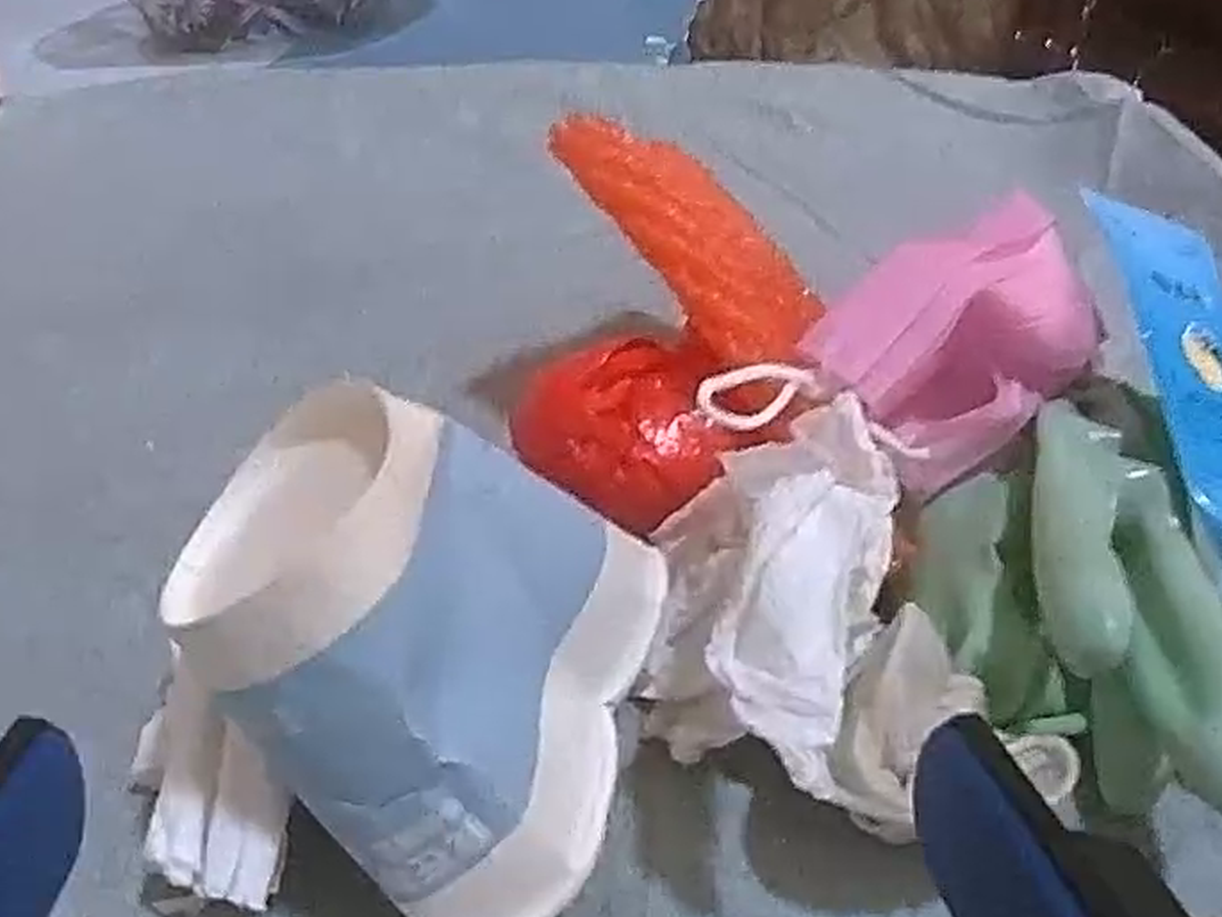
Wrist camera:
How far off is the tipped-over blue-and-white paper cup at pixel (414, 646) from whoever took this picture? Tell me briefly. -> The depth of the tipped-over blue-and-white paper cup at pixel (414, 646) is 14.9 centimetres.
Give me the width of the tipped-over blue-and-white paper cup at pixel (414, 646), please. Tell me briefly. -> The estimated width of the tipped-over blue-and-white paper cup at pixel (414, 646) is 8.2 centimetres.
